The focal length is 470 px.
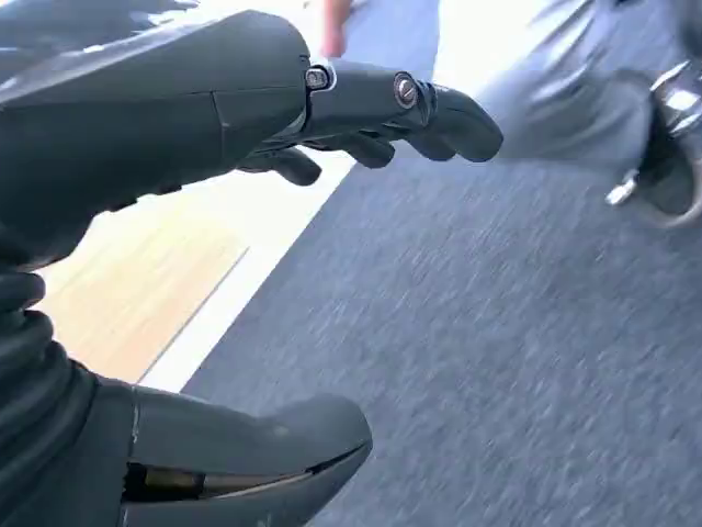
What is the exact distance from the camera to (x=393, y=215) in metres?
1.38

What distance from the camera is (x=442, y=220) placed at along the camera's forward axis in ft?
3.94

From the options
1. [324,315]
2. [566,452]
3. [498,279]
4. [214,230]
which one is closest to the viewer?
[566,452]

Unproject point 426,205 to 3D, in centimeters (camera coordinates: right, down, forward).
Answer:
(20.9, -15.9, 130.1)

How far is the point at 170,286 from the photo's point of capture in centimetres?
154.7

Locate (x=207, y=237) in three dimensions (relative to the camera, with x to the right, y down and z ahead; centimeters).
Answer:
(-48.8, -8.8, 162.2)

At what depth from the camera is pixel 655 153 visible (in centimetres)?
68.6

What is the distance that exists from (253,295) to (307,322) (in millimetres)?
396

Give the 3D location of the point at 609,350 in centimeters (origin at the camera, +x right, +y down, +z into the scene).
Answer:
(38.6, 13.1, 68.5)

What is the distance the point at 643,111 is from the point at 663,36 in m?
0.58

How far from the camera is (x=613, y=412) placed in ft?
2.04

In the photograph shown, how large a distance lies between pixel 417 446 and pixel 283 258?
1006mm

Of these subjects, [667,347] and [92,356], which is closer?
[667,347]

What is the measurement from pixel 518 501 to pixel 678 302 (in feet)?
1.20

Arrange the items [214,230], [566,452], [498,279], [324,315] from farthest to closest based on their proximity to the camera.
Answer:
[214,230]
[324,315]
[498,279]
[566,452]

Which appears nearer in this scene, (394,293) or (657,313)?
(657,313)

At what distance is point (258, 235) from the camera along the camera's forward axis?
5.703ft

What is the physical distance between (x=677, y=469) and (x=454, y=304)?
493 millimetres

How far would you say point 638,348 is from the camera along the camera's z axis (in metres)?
0.66

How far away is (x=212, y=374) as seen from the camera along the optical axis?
1.46 meters

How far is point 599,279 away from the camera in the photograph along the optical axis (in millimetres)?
776

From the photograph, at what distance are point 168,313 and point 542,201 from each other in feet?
3.88

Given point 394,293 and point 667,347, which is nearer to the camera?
point 667,347
